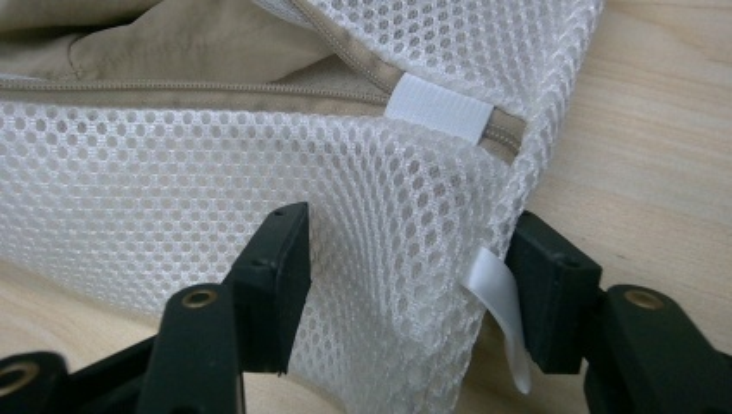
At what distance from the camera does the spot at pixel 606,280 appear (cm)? 10.2
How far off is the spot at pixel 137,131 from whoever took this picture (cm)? 10.8
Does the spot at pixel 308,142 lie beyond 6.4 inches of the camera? nope
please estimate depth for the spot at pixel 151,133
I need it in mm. 108
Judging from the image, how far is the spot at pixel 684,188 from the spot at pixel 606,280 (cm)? 3.5
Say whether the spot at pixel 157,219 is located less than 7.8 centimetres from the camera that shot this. nope
